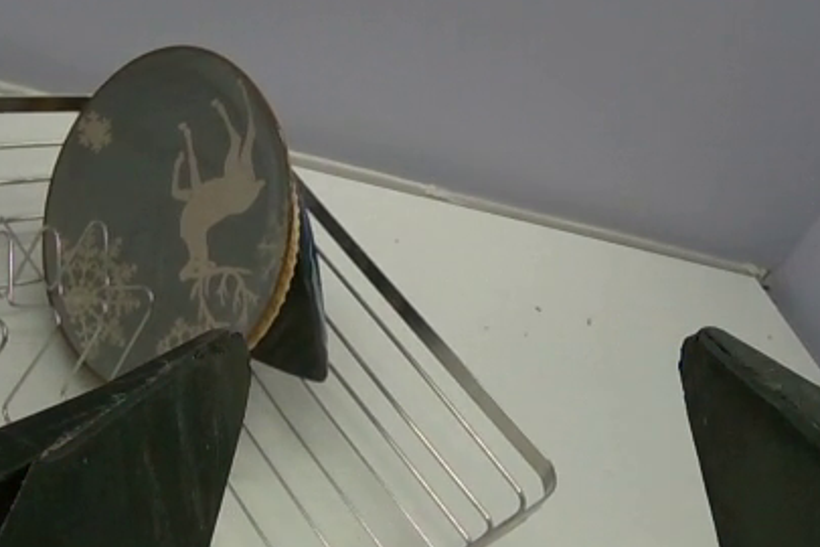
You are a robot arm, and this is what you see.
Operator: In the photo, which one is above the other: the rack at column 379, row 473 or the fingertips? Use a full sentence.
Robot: The fingertips appear above the rack at column 379, row 473 in the photo.
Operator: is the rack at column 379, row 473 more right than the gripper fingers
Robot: no
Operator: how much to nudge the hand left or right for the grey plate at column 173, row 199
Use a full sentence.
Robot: Lining my fingers up with the grey plate takes a sideways move of 19.0 cm left.
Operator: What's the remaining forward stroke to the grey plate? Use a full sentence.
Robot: Along the gripper's pointing direction, the grey plate lies ahead of the fingertips by 24.9 cm.
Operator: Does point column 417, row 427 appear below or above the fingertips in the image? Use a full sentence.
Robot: In the image, point column 417, row 427 is below the fingertips.
